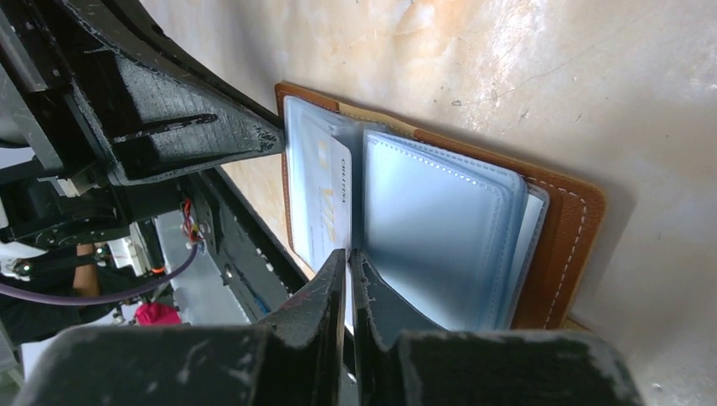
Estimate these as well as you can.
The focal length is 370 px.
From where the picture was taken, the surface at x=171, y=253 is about 74.5 centimeters away.
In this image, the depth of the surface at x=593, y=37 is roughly 7.8 centimeters.
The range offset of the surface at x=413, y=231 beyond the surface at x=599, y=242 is 3.8 centimeters.
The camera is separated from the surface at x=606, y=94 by 7.9 centimeters.
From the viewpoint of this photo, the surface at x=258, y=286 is 32.5 centimeters away.
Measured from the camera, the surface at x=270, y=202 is 25.0 centimeters away.
